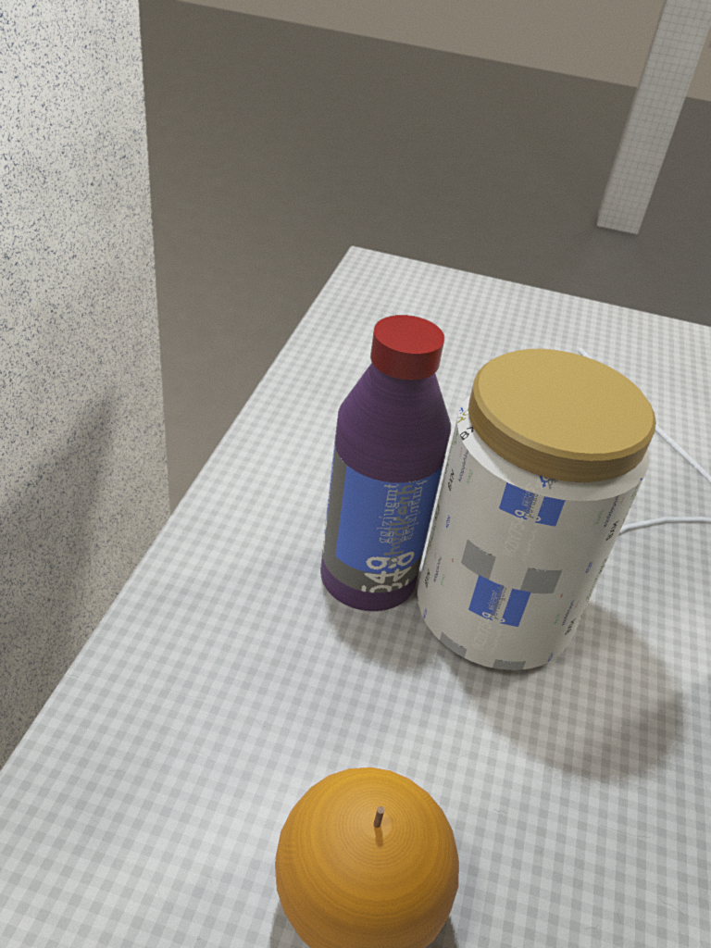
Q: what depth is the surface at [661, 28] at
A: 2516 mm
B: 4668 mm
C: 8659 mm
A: A
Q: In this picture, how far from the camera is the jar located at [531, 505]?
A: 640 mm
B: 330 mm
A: B
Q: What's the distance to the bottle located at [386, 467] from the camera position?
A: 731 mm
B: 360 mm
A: B
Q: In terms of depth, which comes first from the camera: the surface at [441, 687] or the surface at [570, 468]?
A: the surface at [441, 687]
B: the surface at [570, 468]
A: B
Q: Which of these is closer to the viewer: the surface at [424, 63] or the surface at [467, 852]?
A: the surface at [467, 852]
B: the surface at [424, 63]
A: A
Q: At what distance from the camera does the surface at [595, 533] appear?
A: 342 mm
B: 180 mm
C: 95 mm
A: A
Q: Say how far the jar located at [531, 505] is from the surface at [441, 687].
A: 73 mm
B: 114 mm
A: B
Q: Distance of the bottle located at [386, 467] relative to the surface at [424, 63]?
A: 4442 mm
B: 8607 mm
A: A
